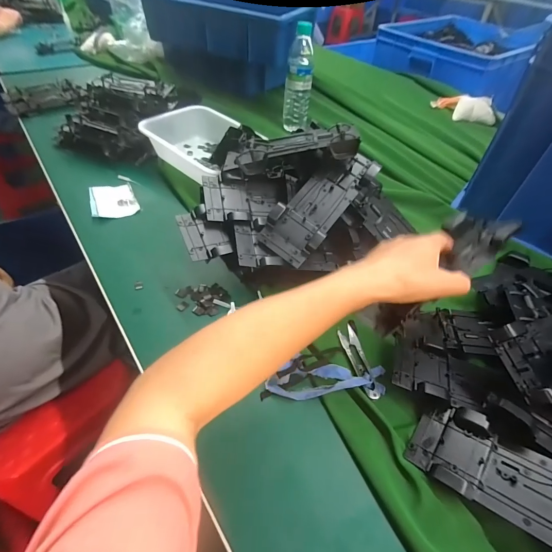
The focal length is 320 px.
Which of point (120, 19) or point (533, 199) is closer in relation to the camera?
point (533, 199)

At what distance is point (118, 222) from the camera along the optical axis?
56.1cm

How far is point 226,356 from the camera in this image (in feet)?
0.766

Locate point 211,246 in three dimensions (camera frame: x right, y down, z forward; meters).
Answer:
(-0.087, -0.040, 0.429)

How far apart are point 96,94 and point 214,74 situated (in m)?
0.376

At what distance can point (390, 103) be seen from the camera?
3.296 ft

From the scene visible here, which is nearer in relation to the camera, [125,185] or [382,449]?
[382,449]

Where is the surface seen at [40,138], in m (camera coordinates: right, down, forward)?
(-0.540, -0.315, 0.727)

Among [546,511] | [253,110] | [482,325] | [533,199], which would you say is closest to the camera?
[546,511]

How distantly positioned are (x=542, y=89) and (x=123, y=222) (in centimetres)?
66.7

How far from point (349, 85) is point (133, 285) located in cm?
100.4

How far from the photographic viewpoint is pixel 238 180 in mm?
466

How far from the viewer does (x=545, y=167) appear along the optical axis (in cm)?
47.0

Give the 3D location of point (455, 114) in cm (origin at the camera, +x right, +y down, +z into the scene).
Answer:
(52.8, -47.4, 93.0)

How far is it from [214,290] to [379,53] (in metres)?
1.285

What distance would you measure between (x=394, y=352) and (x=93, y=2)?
1.956 meters

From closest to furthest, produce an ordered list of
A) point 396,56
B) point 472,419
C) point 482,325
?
point 472,419
point 482,325
point 396,56

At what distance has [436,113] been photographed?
3.153 ft

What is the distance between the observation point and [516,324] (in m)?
0.336

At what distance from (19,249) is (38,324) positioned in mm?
988

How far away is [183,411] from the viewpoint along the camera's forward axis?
0.209 m

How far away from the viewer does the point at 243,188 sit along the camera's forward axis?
1.525ft

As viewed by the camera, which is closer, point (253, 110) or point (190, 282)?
point (190, 282)
